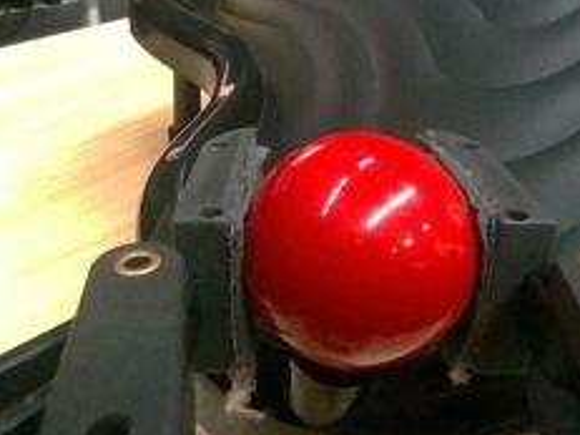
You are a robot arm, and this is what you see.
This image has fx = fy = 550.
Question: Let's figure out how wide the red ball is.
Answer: I'd put it at 0.033 meters.

